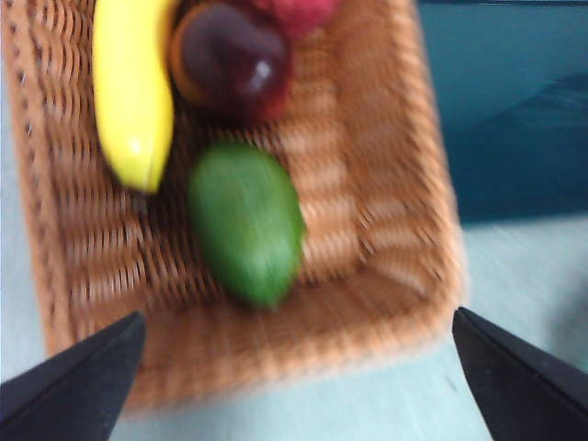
In this picture, how far from the camera is the point at <342, 109> in centimetres? Return JSON.

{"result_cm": 26}

Out of the point at <562, 79> and the point at <188, 201>, which one is the farther away? Return JSON.

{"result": "point at <562, 79>"}

What's the distance to the point at <96, 114> from the camera position in centimetres? Return JSON.

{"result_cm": 21}

Which one is less deep in the scene, the point at <198, 272> or the point at <553, 177>? Return JSON.

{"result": "point at <198, 272>"}

Depth reading at the point at <157, 196> in centimetres? Return JSON.

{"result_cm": 24}

